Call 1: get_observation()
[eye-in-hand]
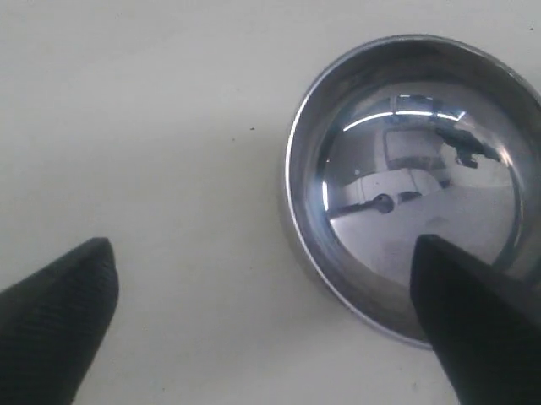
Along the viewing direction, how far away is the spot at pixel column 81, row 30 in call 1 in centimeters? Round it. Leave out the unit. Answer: 26
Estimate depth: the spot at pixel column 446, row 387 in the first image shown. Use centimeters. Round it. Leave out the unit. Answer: 10
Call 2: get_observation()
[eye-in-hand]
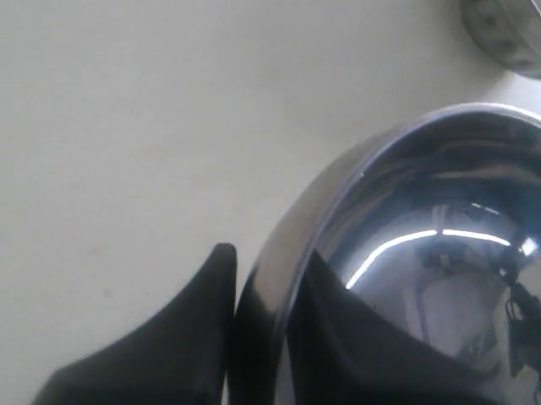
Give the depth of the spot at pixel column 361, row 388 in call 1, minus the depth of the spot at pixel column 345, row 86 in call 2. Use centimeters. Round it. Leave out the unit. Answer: -3
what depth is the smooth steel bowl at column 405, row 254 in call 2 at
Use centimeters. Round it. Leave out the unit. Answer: 15
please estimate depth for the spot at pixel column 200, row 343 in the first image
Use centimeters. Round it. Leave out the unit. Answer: 21
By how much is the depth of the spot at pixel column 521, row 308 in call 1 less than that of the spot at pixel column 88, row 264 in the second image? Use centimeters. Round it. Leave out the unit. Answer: 11
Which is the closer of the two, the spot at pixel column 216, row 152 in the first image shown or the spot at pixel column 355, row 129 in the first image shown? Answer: spot at pixel column 355, row 129 in the first image shown
